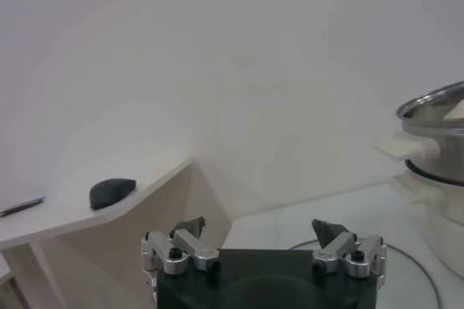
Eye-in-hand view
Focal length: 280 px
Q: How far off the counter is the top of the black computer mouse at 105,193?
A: 240 millimetres
